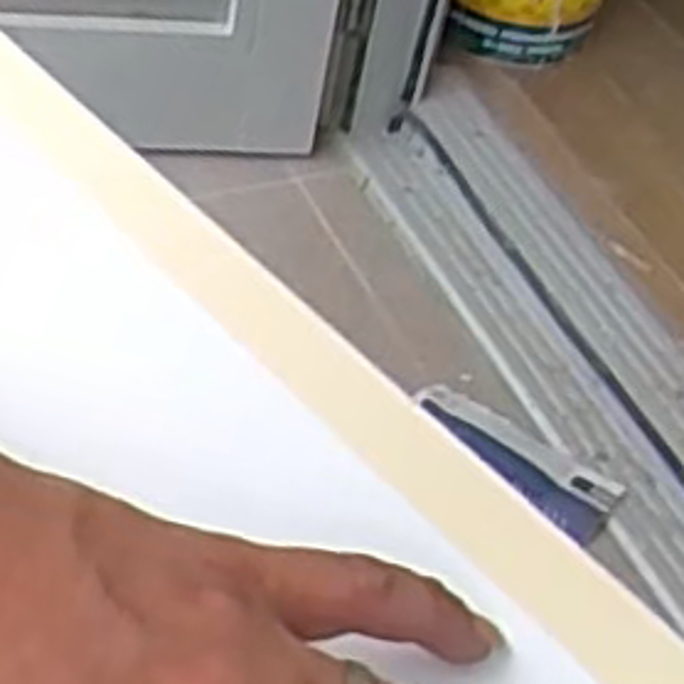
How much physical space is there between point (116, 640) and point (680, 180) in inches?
38.75

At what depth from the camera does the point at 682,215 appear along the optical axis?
1.157m

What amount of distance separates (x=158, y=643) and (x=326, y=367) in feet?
0.469

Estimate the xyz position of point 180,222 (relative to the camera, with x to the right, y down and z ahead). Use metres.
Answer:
(-0.049, -0.036, 0.436)

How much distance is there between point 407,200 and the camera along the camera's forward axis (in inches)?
46.49

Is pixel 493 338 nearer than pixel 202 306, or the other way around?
pixel 202 306

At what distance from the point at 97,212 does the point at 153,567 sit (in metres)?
0.159

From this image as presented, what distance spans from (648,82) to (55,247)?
0.969 metres

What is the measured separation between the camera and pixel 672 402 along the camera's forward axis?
101.7cm

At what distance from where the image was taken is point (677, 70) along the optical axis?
4.296 ft

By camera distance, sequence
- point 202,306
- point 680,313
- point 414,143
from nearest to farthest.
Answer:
point 202,306
point 680,313
point 414,143

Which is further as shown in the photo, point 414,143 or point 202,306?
point 414,143

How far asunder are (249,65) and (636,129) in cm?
36.0

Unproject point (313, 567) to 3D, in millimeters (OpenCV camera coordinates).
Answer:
(-7, 50, 328)

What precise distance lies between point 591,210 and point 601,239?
34 mm

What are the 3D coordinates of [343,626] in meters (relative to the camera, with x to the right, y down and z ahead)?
(0.000, 0.064, 0.331)

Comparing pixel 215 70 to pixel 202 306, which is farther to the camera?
pixel 215 70

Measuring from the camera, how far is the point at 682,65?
1.311m

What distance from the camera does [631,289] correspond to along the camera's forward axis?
108.6 cm

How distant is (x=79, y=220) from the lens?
43.2 cm

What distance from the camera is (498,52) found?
4.066ft

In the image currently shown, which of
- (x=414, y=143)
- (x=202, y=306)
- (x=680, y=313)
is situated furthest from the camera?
(x=414, y=143)

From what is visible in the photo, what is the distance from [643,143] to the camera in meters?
1.242
